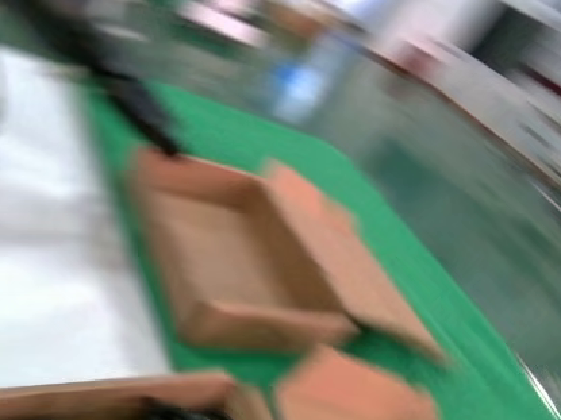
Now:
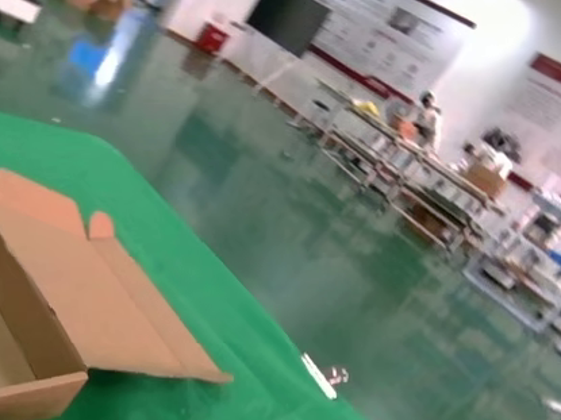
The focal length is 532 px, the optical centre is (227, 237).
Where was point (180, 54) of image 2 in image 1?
[376, 73]
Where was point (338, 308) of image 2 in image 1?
[535, 351]
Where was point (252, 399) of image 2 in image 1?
[474, 385]
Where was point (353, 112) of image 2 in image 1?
out of view
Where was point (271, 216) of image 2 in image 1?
[465, 245]
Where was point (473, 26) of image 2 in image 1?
out of view
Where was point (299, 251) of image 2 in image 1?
[494, 285]
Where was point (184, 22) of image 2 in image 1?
[386, 43]
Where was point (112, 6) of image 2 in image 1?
[318, 28]
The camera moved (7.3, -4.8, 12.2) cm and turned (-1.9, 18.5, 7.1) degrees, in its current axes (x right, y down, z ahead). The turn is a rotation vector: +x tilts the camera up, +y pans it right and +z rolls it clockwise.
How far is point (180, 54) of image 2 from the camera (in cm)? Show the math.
Match in image 1: (376, 73)
Lens distortion: small
Corrected for the turn = (376, 73) rotated by (1.9, -18.5, -7.1) degrees = (180, 52)
Disparity in y = 52 - 54 = -2 px, too small to triangulate
Depth: about 656.6 cm
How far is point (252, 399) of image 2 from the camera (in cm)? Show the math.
Match in image 1: (474, 385)
Lens distortion: small
Corrected for the turn = (474, 385) rotated by (1.9, -18.5, -7.1) degrees = (299, 335)
Disparity in y = 335 - 399 = -64 px
Pixels from centre = 335 - 237 = 98 px
Depth = (focal length * move down - pixels from centre * move ahead) / disparity = (532 * (-4.8) - 98 * 12.2) / (-64) = (-2553.6 - 1195.6) / (-64) = -3749.2 / (-64) = 58.6 cm
